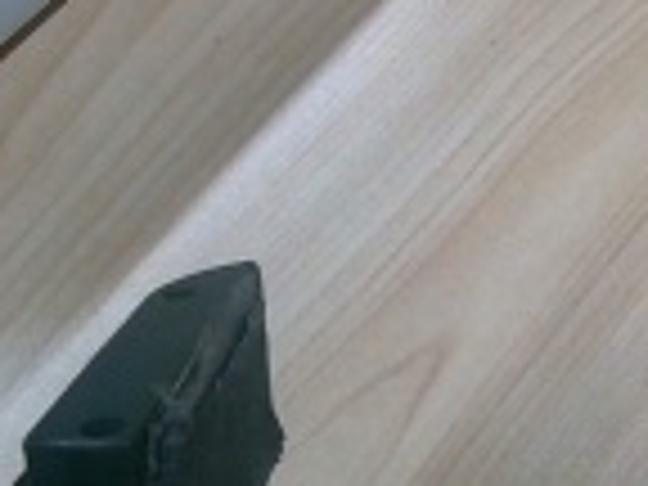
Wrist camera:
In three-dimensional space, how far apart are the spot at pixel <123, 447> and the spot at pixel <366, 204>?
4.2 inches
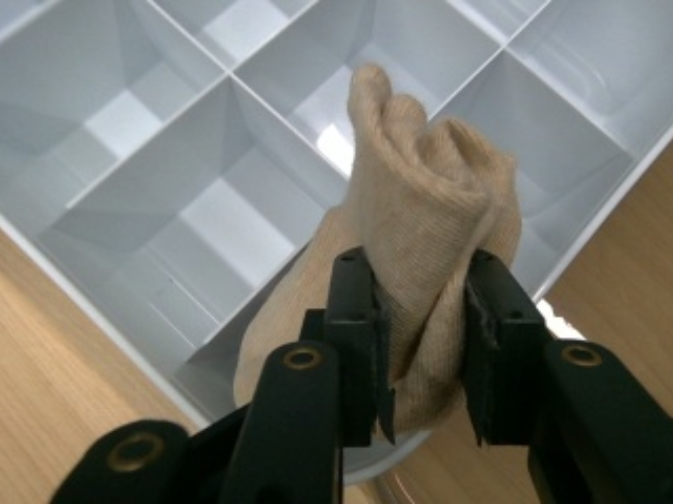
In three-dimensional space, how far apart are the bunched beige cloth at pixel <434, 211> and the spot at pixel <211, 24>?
7.8 inches
